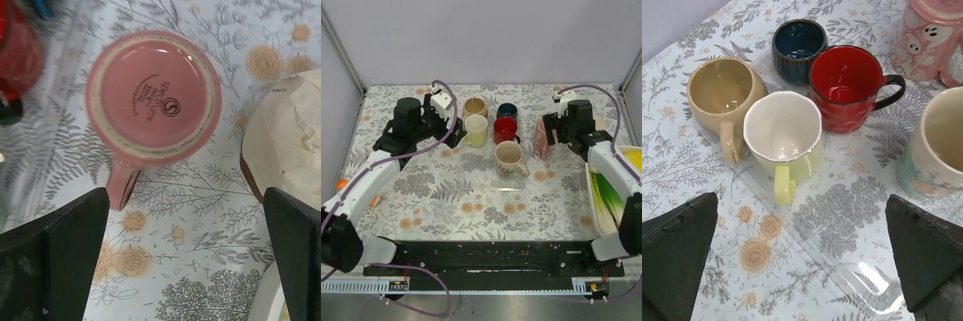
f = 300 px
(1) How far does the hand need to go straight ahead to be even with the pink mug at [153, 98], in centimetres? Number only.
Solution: 6.7
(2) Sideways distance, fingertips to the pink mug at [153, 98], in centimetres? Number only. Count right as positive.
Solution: -2.0
